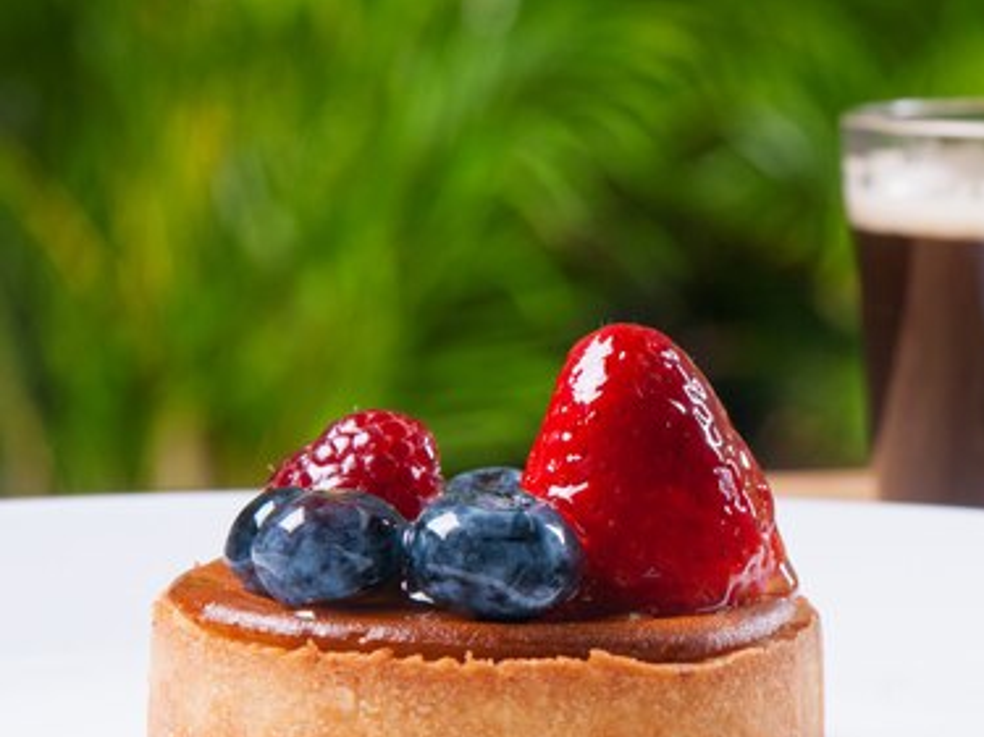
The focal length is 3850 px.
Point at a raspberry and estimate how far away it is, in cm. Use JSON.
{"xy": [368, 460], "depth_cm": 45.7}
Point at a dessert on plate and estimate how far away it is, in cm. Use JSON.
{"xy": [502, 620], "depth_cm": 43.7}
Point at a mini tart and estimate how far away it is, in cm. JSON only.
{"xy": [478, 709], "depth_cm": 43.3}
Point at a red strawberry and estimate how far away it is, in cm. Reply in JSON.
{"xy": [654, 481], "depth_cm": 44.1}
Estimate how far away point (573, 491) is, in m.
0.44
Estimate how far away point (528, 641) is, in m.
0.44
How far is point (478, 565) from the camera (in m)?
0.43
